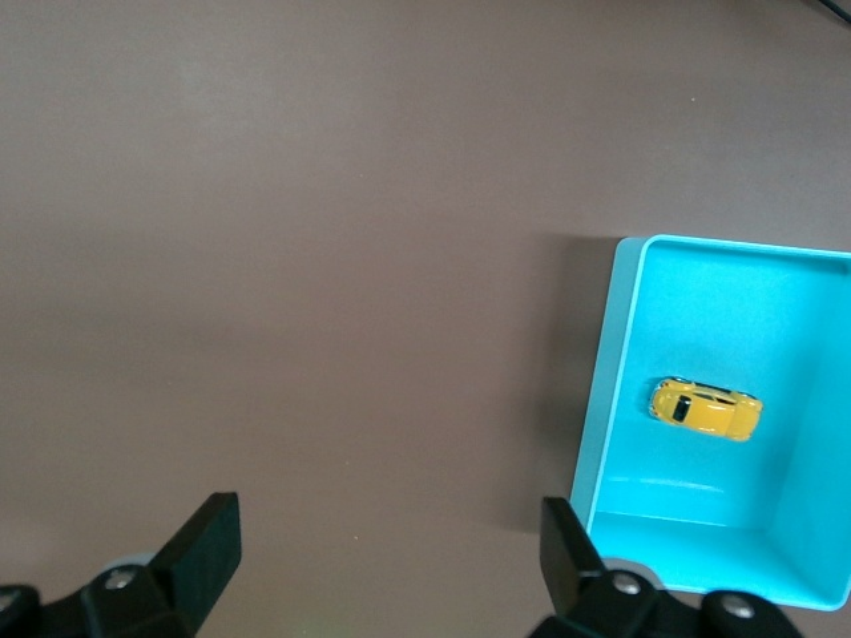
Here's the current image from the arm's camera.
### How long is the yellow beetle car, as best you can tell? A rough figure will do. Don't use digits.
one hundred millimetres

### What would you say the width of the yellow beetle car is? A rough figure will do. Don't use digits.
forty-six millimetres

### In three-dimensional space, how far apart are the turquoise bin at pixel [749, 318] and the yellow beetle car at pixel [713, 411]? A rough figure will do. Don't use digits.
one hundred one millimetres

